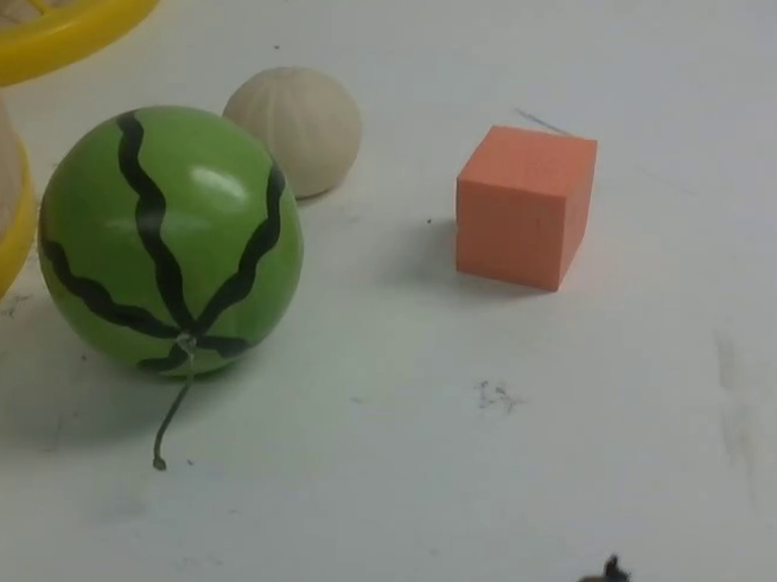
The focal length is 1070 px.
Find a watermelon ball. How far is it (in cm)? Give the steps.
Location: (167, 236)
Edges: (98, 126), (241, 355)
Span in pixels = sqrt((241 - 98)**2 + (355 - 126)**2) = 270 px
Actual span ~ 7.1 cm
Distance = focal length * actual span / span in pixels = 1070 * 7.1 / 270 = 28.1 cm
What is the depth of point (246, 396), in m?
0.31
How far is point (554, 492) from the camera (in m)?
0.27
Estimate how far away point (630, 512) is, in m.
0.26
